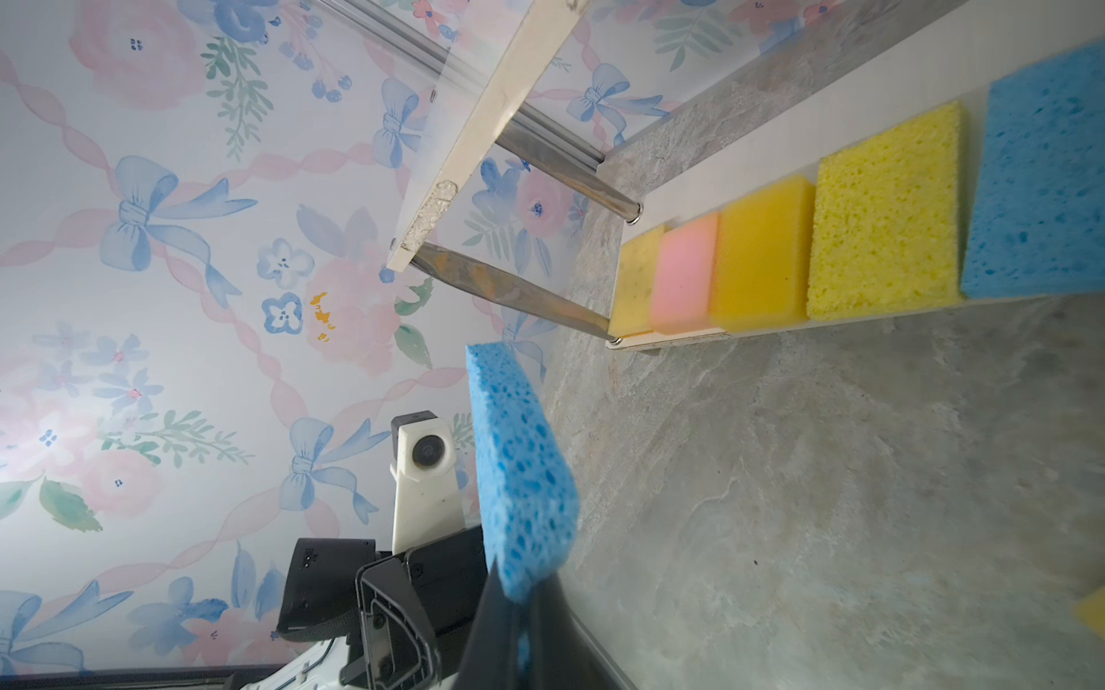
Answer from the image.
> Please compare the pale yellow sponge seen at column 642, row 248 and the pink sponge seen at column 685, row 267 and say which is nearer to the camera.
A) the pale yellow sponge
B) the pink sponge
B)
> Roughly how long would you say the bright yellow sponge seen at column 884, row 255 is?
A) 24.0 centimeters
B) 6.2 centimeters
C) 47.2 centimeters
D) 12.2 centimeters
D)
> how long is the pink sponge seen at column 685, row 267 actually, not in the image
A) 6.2 centimeters
B) 17.7 centimeters
C) 10.5 centimeters
D) 3.7 centimeters
C)
